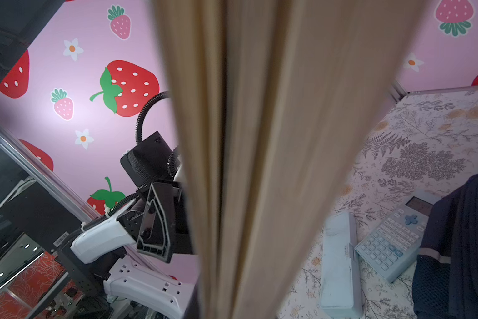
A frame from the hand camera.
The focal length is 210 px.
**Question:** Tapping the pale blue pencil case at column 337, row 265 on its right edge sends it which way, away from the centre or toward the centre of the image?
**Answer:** toward the centre

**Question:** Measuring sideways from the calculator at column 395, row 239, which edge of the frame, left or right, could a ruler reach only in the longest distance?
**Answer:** left

